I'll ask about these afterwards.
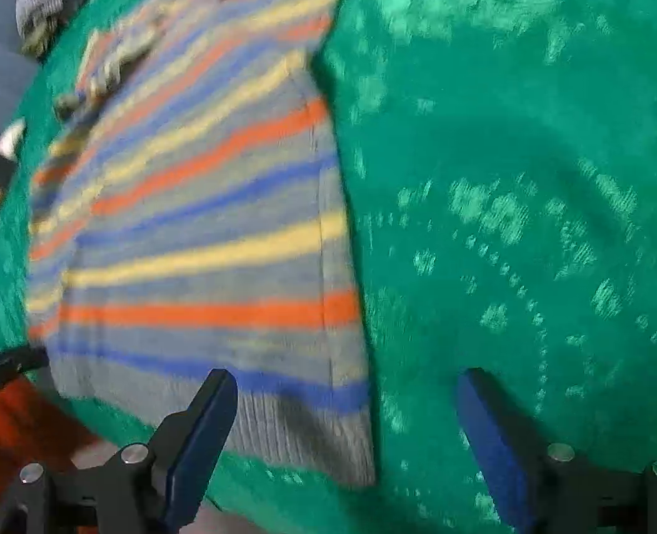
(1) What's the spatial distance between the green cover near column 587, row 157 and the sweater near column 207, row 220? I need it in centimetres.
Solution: 17.9 cm.
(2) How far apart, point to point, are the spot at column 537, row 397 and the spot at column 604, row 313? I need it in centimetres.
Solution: 3.4 cm.
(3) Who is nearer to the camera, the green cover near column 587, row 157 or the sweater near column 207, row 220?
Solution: The green cover.
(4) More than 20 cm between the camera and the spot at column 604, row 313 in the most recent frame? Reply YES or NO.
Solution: NO.
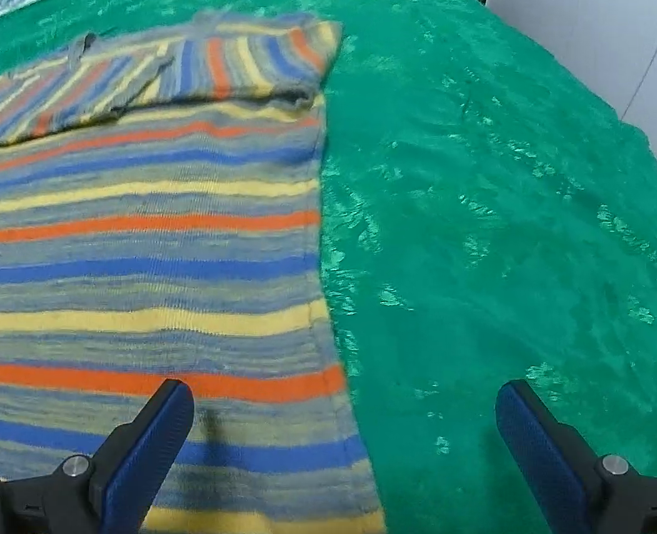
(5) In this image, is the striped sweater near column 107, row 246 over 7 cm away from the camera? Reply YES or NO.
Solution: YES.
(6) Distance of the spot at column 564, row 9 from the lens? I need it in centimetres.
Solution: 102.3 cm.
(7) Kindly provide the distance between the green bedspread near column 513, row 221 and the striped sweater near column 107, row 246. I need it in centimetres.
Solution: 22.6 cm.
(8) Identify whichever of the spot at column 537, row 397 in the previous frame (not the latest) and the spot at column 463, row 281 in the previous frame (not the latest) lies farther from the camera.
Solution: The spot at column 463, row 281 in the previous frame (not the latest).
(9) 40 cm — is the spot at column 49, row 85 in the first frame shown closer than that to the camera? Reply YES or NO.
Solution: NO.
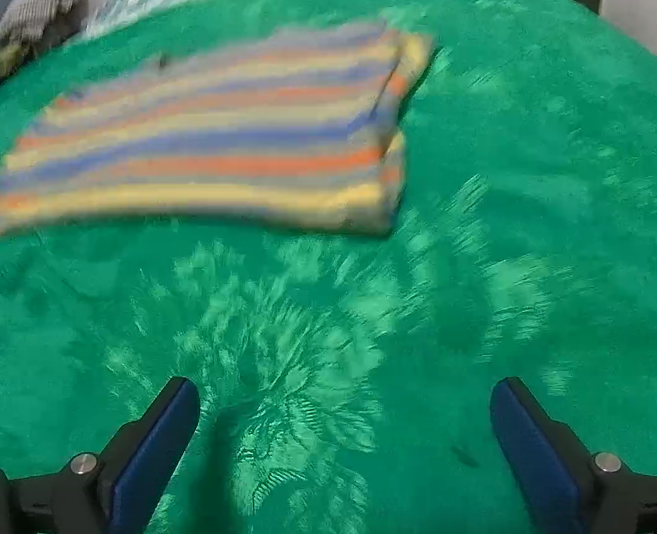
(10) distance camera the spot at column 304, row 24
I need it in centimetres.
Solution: 38.6 cm.
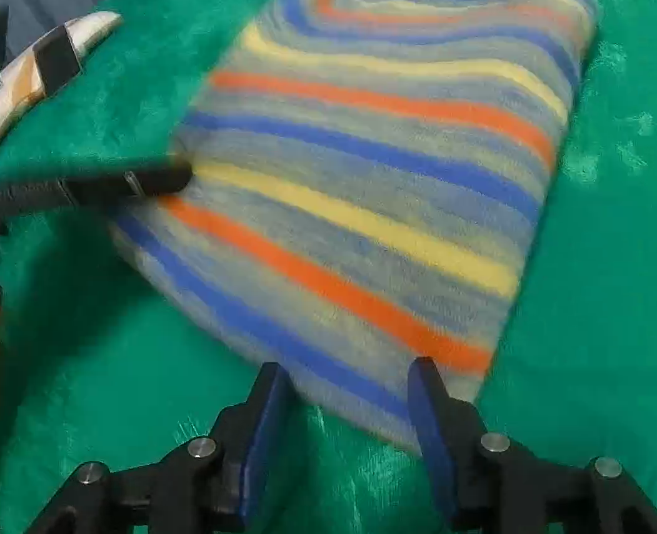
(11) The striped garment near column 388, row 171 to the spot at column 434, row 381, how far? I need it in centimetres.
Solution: 7.2 cm.
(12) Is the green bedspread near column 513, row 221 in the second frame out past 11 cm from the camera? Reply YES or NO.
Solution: YES.
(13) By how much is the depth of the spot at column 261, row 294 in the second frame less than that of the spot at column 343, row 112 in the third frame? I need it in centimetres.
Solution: 5.3 cm.
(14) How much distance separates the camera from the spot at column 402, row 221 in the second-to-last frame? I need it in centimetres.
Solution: 16.1 cm.
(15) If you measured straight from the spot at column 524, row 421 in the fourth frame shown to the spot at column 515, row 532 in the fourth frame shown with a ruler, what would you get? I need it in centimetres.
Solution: 4.7 cm.
